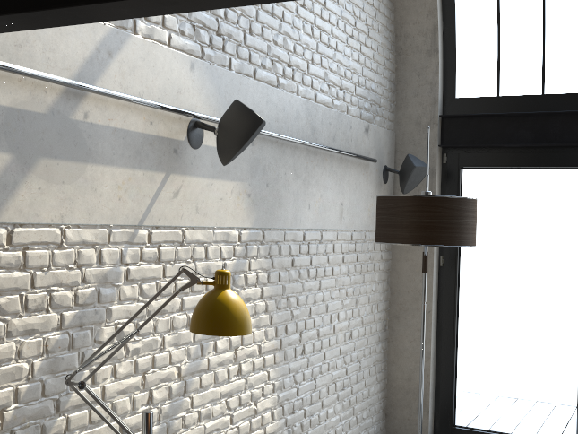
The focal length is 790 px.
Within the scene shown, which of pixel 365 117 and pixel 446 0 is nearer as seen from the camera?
pixel 365 117

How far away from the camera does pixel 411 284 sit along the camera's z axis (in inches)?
248

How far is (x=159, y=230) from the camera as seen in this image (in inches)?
134

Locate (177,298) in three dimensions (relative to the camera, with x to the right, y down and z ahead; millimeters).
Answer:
(-501, 366, 3559)

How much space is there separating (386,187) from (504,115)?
1.03 metres

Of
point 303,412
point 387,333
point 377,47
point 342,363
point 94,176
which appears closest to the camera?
point 94,176

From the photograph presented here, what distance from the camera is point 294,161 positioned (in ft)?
15.2

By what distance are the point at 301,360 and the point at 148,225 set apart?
184 centimetres

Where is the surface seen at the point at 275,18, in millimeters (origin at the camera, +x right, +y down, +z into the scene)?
(-74, -1098, 4368)

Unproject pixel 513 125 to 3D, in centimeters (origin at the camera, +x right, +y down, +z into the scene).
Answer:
(169, -69, 609)

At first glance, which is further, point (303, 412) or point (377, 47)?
point (377, 47)

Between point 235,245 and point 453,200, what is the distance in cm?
120

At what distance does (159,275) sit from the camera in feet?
11.2

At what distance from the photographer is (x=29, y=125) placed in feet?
8.73

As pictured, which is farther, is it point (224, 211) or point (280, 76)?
point (280, 76)

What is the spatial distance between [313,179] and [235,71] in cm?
113

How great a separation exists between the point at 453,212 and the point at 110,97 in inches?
81.9

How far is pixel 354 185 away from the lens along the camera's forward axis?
5.56 metres

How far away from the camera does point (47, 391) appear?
279 cm

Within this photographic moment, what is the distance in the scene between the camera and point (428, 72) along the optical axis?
20.5 feet

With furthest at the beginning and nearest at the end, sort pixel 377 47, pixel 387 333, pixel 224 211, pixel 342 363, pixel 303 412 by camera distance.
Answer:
pixel 387 333
pixel 377 47
pixel 342 363
pixel 303 412
pixel 224 211

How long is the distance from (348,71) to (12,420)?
349 cm

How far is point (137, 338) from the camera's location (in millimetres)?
3281
